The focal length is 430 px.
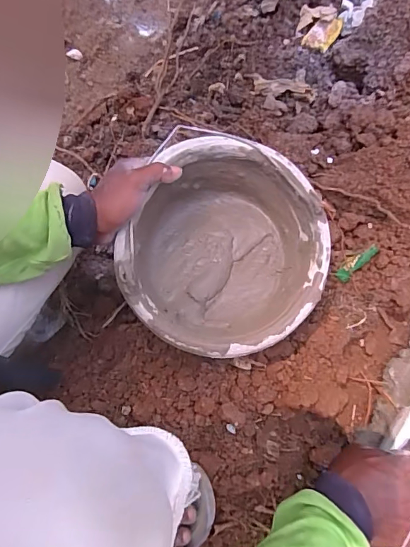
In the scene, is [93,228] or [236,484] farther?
[236,484]

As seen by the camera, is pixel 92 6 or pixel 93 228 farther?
pixel 92 6

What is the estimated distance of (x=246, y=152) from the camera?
20.79 inches

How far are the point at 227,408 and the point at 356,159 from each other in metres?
0.448

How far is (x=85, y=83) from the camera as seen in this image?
1.102 m

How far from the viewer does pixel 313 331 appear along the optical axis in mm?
604

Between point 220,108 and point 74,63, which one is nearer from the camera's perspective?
point 220,108

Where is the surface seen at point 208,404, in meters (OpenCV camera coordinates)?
(0.005, 0.170, 0.559)

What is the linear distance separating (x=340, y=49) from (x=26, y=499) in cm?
91.7

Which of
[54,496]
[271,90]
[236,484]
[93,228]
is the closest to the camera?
[54,496]

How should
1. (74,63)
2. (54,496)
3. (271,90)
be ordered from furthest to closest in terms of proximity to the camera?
(74,63), (271,90), (54,496)

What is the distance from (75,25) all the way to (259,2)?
51.2 cm

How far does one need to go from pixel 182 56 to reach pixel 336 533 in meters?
1.004

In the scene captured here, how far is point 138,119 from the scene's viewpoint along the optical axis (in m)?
0.853

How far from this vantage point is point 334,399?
61.3cm

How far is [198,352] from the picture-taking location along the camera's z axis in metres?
0.485

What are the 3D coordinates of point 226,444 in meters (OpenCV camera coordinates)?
(0.028, 0.221, 0.558)

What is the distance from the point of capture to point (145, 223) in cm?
53.3

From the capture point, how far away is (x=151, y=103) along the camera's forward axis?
851mm

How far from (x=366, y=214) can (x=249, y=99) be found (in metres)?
0.357

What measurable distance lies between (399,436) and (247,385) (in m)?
0.220

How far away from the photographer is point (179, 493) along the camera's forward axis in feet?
0.848

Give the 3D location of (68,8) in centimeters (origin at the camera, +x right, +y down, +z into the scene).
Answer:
(-39.0, -75.8, 123.7)
